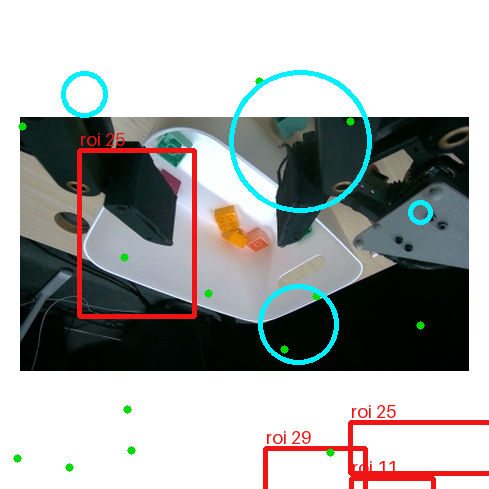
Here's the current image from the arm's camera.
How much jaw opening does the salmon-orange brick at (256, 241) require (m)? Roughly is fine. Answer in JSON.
{"result_m": 0.04}
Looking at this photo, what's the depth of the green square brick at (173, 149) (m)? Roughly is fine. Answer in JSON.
{"result_m": 0.27}
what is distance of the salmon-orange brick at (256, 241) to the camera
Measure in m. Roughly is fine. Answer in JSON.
{"result_m": 0.39}
